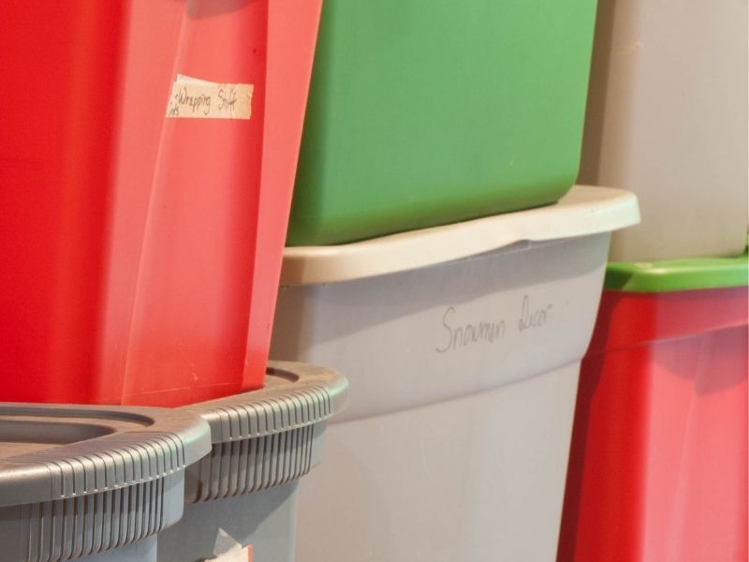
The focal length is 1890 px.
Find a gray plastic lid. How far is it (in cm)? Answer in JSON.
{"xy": [277, 403], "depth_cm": 198.7}
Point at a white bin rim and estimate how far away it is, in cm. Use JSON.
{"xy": [461, 239], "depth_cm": 238.6}
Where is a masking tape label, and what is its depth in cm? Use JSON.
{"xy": [209, 99], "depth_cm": 197.5}
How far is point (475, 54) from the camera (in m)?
2.42
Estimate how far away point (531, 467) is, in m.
2.73
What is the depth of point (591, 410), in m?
3.01
